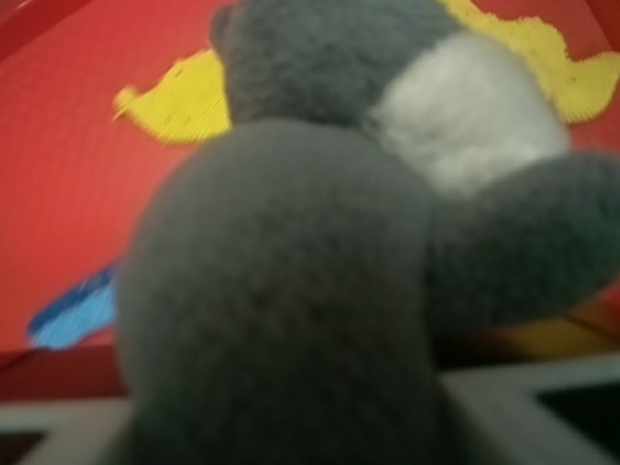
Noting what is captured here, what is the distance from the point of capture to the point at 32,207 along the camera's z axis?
0.712ft

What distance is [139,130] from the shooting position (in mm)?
216

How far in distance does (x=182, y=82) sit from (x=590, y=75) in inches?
7.97

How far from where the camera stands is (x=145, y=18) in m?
0.210

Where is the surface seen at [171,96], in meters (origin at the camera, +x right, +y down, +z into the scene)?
(-0.067, -0.066, 0.212)

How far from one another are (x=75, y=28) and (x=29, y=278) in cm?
12.8

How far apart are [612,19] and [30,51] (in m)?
0.293

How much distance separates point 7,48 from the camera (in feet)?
0.676

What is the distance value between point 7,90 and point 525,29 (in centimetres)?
26.1

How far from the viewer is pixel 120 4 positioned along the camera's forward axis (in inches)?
8.23

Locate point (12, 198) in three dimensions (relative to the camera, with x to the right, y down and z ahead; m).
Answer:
(-0.150, -0.016, 0.216)

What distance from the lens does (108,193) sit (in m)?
0.218

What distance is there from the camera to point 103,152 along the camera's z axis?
21.6cm

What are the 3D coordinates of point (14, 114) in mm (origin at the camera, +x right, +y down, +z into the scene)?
(-148, -59, 212)

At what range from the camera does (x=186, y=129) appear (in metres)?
0.214

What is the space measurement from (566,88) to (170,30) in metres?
0.197

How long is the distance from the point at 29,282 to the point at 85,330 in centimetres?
4.6

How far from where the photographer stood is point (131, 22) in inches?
8.27
